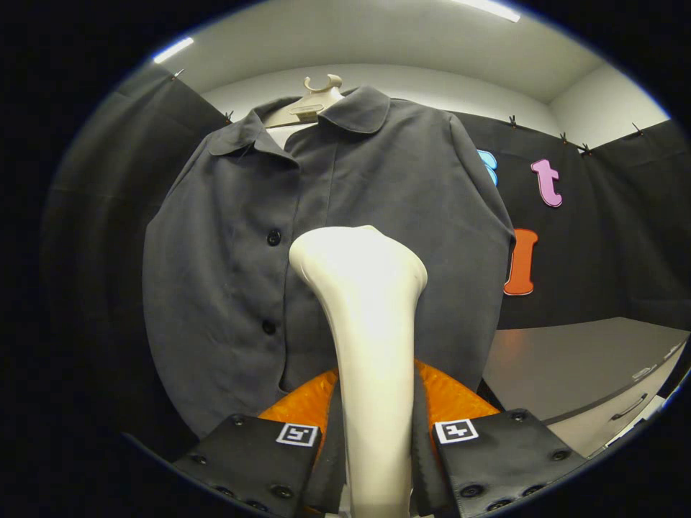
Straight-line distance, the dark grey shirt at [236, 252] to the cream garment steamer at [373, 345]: 18.1 centimeters.
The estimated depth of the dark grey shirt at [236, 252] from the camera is 22.5 centimeters.
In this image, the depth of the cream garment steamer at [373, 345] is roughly 10.9 centimeters.
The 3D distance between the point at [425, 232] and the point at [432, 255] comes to 2.5 centimeters.
